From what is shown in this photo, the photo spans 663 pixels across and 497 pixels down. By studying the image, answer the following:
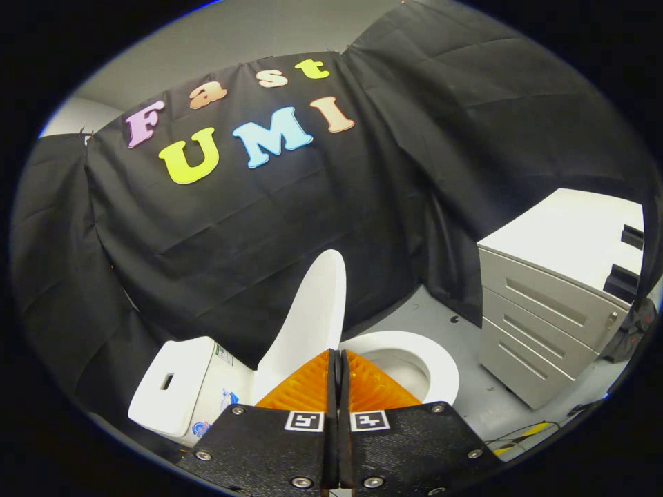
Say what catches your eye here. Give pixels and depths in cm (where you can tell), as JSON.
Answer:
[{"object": "white tank", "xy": [176, 387], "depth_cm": 27.5}, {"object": "grey floor", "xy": [481, 400], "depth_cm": 44.6}, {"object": "white drawer cabinet", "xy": [556, 304]}, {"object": "seat ring", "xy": [422, 355]}]

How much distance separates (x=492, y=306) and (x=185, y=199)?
1.32 meters

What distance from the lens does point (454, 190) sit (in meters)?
0.94

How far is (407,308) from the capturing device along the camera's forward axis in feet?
3.67

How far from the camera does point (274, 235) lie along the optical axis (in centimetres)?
109.0

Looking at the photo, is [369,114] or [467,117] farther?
[369,114]

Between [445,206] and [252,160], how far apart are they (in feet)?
3.38

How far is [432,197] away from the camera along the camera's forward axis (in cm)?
107.6

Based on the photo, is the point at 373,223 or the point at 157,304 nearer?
the point at 157,304

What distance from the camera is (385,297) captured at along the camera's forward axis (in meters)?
1.23

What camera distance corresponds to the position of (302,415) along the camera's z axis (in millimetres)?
63

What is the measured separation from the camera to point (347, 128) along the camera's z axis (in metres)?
1.14

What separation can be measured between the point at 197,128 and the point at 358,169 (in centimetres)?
98.4

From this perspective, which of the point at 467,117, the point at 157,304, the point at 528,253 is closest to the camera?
the point at 528,253

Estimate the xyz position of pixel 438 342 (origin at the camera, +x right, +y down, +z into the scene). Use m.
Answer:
(0.457, 0.459, 0.815)

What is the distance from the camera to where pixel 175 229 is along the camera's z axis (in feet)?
3.02

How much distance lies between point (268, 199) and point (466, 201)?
961mm

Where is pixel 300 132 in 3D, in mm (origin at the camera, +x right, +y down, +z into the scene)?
(-181, -747, 1100)
